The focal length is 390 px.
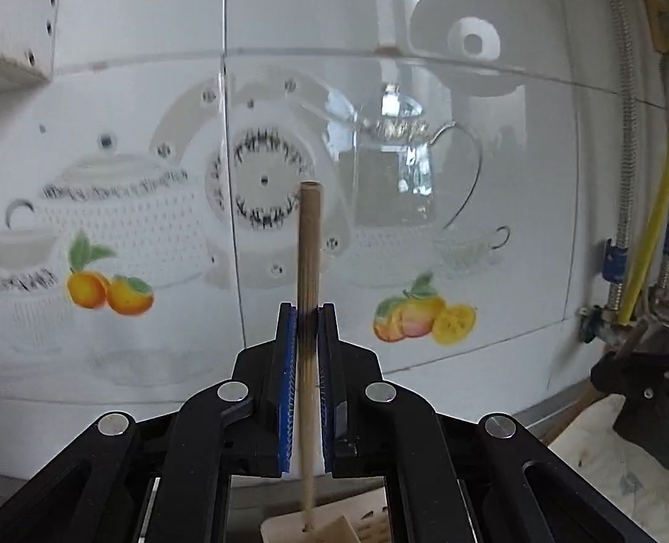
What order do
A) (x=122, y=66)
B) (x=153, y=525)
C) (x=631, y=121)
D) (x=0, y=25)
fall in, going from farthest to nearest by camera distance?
(x=631, y=121) → (x=122, y=66) → (x=0, y=25) → (x=153, y=525)

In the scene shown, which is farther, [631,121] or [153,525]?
[631,121]

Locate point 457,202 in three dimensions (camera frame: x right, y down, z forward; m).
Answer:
(0.099, -0.053, 0.295)

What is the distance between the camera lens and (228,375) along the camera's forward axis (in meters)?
0.28

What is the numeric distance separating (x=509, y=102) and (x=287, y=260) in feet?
0.75

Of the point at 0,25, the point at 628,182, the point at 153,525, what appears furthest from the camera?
the point at 628,182

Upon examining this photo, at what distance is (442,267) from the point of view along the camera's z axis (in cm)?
30.7

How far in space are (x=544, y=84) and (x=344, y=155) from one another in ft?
0.70

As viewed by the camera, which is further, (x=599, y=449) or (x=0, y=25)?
(x=599, y=449)

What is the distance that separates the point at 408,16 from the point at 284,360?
0.27 meters

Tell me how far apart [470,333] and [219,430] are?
1.004ft

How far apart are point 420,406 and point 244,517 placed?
0.32 m

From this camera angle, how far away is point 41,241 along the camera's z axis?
21.3 cm

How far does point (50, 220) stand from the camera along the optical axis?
212 mm

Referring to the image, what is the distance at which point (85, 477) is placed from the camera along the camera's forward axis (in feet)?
0.18

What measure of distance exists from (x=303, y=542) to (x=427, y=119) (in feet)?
1.15

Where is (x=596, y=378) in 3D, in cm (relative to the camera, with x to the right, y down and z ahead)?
(13.8, 6.2, 16.6)

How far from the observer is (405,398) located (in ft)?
0.27

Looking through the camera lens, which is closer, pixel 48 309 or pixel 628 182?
pixel 48 309

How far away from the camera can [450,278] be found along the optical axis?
12.30 inches

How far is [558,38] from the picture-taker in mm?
285

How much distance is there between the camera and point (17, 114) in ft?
0.60

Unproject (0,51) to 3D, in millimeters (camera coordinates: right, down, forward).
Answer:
(-168, -104, 116)
